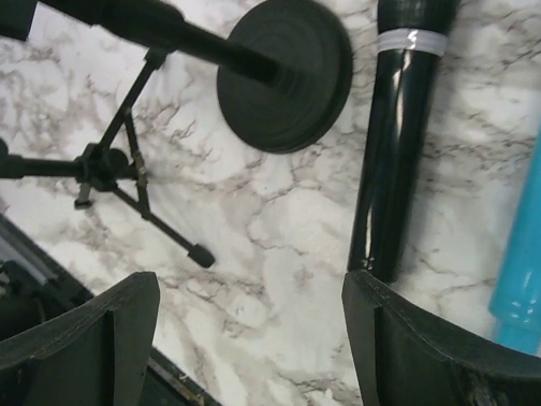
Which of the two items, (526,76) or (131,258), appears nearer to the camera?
(526,76)

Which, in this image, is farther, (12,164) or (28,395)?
(12,164)

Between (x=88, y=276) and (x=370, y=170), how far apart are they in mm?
354

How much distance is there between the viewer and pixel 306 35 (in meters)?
0.286

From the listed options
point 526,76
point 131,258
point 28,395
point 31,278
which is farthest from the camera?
point 31,278

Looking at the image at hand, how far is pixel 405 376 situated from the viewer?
81 mm

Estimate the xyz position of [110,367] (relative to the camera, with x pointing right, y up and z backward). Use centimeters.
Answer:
(-3.8, -3.9, -9.8)

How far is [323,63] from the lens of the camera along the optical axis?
0.919 feet

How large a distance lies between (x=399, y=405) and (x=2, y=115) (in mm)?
646

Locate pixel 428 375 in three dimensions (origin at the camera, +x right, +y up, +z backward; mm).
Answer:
(27, -29, -69)

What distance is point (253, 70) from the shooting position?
0.280 m

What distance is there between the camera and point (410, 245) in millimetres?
263

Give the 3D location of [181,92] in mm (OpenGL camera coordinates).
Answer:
(-78, 96, -375)

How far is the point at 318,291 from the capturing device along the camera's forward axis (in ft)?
0.984

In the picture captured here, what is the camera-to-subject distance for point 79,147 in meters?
0.468

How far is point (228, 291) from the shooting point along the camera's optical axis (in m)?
0.348

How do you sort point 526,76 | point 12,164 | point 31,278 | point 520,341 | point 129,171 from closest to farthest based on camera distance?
point 520,341, point 526,76, point 12,164, point 129,171, point 31,278

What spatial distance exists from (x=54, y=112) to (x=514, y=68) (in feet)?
1.544

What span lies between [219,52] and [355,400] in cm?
24.3

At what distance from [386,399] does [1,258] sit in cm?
64.2

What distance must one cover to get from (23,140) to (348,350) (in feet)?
1.596

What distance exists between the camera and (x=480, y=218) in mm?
241

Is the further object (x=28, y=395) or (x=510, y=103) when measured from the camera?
(x=510, y=103)
